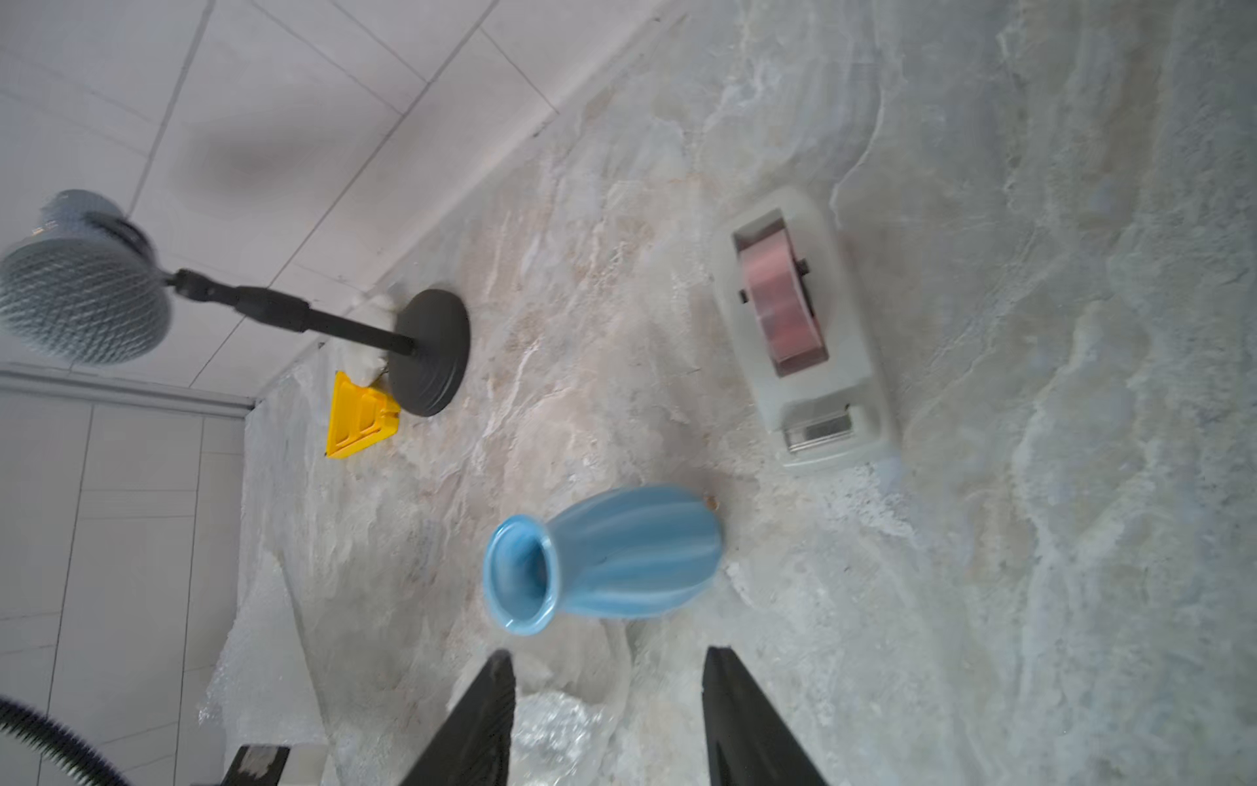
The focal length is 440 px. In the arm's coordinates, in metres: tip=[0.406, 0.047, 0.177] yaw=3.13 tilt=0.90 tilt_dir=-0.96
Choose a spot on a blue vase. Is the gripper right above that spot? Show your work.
Blue vase: at (613, 551)
Where the gripper would land: (799, 584)
Offset right in the picture: about -0.046 m
Offset up in the picture: about 0.017 m
Picture right, in the arm's axes = (cos(yaw), sin(yaw)) = (cos(3.13), sin(3.13)) = (-1.000, 0.012)
Picture up, in the arm's axes = (-sin(yaw), cos(yaw)) = (-0.012, -1.000)
Move = offset right * picture right + offset up * picture up = -0.046 * (-1.000, 0.012) + 0.017 * (-0.012, -1.000) = (0.046, -0.018) m
Target = tip + move = (0.406, 0.047) + (0.046, -0.018) = (0.452, 0.029) m
Distance to move = sqrt(0.046^2 + (-0.018)^2) = 0.049 m
Lined up (within 0.02 m)? 0.049 >= 0.02, so no
